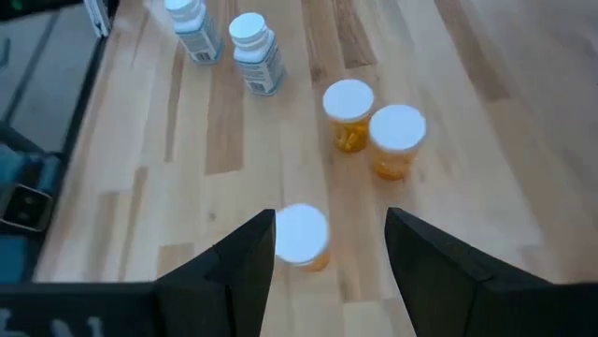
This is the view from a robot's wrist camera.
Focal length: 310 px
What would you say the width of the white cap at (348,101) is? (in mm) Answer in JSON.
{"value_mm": 45}
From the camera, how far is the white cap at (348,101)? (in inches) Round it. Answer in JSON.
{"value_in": 11}
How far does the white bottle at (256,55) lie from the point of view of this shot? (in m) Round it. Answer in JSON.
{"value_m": 0.33}
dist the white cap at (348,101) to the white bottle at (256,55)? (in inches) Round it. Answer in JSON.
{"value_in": 5}
